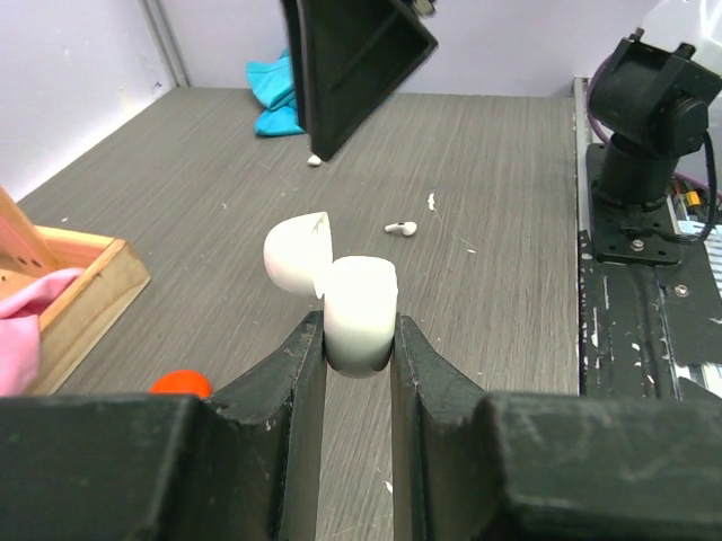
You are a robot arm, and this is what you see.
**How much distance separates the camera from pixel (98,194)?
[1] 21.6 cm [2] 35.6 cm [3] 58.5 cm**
3

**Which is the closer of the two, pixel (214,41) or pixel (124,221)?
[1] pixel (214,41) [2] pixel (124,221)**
2

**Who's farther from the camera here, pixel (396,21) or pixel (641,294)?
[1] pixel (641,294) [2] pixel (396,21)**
1

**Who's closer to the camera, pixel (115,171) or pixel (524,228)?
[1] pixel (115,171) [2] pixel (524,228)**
2

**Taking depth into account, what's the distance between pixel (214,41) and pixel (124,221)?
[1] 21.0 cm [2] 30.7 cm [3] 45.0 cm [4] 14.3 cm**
3

